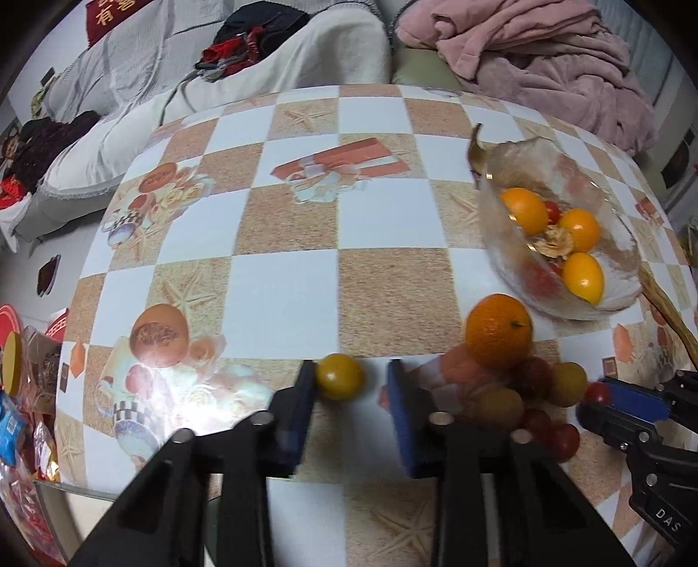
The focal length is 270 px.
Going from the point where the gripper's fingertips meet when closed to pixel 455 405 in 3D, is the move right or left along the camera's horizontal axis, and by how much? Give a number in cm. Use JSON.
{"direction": "right", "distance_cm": 5.2}

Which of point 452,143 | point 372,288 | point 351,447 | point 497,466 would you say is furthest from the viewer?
point 452,143

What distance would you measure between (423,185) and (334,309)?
112mm

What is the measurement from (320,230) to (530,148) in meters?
0.16

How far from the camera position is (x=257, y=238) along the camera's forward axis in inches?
6.35

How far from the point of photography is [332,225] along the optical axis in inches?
6.41

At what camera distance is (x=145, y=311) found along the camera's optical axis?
143mm

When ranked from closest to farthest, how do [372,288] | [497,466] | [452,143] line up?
[497,466], [372,288], [452,143]

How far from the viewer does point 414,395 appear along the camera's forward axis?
0.300 ft

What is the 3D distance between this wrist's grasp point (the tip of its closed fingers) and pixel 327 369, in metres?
0.02

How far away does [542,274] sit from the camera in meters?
0.10

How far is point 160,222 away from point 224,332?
0.12 metres

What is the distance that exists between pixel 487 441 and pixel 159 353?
0.17 meters

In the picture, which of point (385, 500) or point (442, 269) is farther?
point (442, 269)

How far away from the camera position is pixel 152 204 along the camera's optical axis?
18.4 cm

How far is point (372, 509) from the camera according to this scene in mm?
100

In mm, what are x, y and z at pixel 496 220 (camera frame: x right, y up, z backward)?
(71, 38, -114)

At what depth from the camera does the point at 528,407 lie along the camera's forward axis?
110 millimetres

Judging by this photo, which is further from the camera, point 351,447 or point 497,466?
point 351,447

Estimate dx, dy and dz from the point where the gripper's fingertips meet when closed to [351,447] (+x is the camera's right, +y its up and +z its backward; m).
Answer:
(0.000, -0.036, 0.017)

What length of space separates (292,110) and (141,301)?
220 mm

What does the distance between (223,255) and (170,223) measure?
0.07 meters

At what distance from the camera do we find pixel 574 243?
0.13 metres

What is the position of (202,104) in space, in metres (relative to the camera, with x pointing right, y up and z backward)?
(-0.398, 0.516, -0.494)

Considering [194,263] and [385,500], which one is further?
[194,263]

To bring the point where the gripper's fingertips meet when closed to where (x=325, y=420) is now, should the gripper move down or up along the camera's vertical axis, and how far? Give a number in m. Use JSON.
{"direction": "down", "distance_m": 0.024}

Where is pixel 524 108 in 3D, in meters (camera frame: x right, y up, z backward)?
(0.222, 0.243, -0.227)
